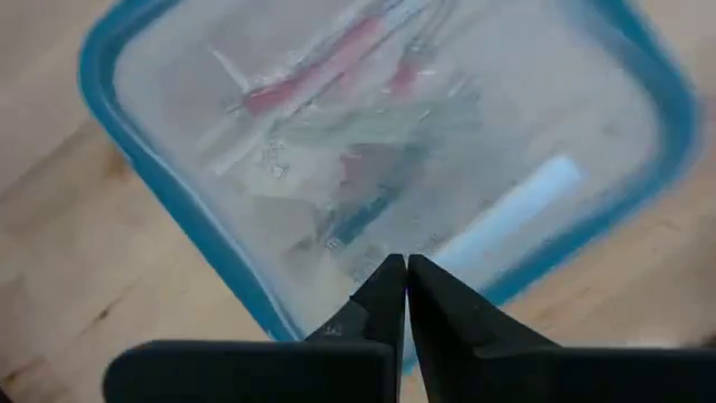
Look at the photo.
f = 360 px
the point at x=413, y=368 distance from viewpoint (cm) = 21.8
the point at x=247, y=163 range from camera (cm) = 21.5
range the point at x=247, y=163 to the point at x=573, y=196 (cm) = 19.2
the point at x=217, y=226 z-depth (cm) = 21.9
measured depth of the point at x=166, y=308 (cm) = 22.4
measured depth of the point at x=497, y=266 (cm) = 21.5
